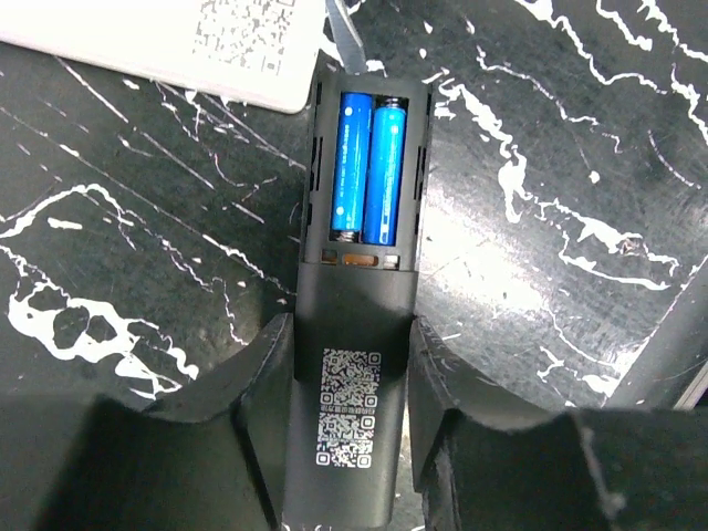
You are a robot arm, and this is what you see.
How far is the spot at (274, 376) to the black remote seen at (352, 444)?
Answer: 5.0 cm.
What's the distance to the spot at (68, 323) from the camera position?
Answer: 14.9 cm.
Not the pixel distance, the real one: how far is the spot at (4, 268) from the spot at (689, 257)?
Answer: 24.3 cm.
